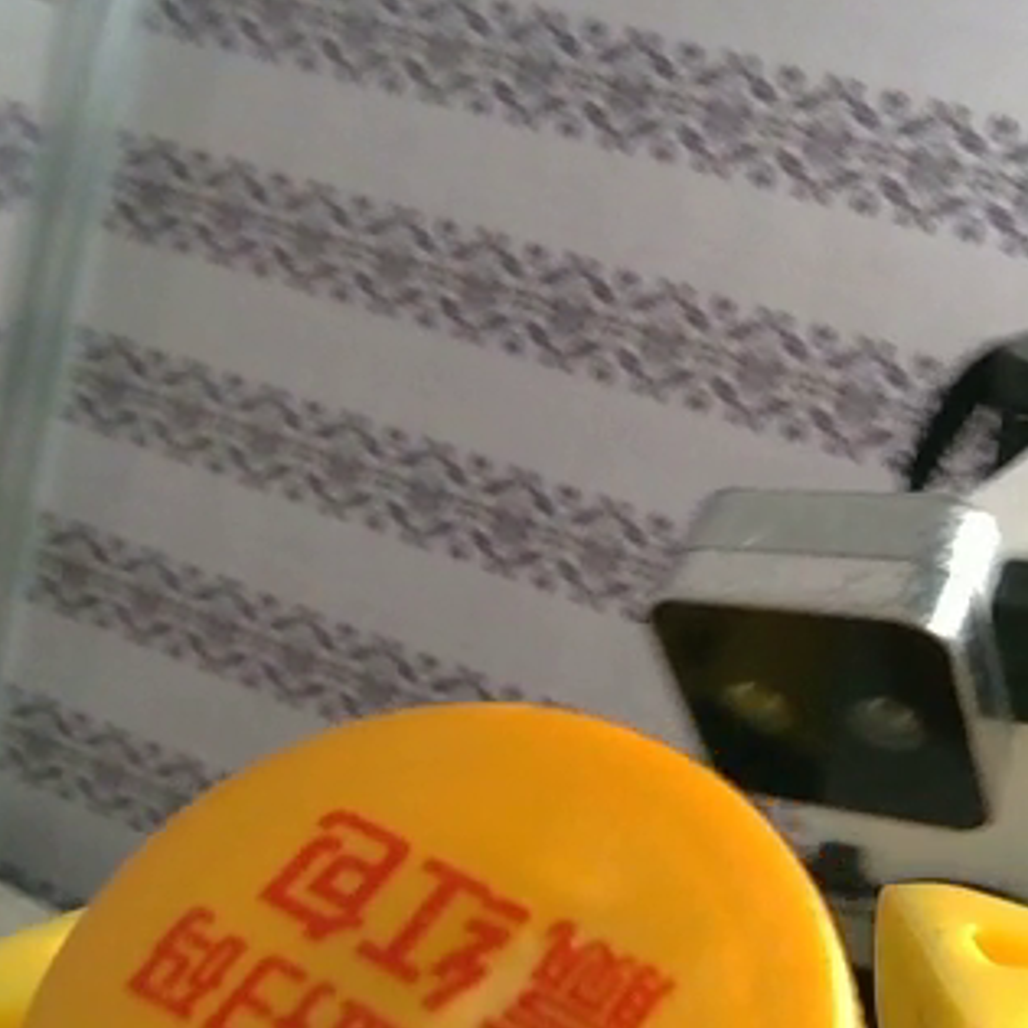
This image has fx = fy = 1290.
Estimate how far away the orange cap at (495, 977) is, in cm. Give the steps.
Real size ≈ 3.8 cm
Endpoints: (47, 977), (846, 977)
Size in pixels = 846 − 47 = 799 px
Distance from the camera = focal length × real size / size in pixels = 1290 × 3.8 / 799 = 6.1 cm
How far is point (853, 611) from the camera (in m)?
0.153
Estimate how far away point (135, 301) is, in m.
0.859
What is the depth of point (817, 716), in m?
0.168
